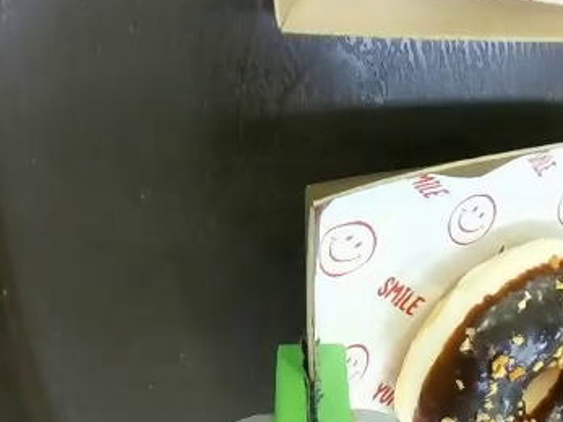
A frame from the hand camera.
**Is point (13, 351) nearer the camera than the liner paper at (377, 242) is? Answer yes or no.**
no

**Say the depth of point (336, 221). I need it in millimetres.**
about 150 millimetres

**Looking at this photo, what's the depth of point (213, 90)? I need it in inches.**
about 6.8 inches

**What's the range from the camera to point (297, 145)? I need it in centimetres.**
about 18.0 centimetres

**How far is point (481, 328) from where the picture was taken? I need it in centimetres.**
about 15.7 centimetres

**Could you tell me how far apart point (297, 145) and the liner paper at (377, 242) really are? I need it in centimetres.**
about 4.3 centimetres

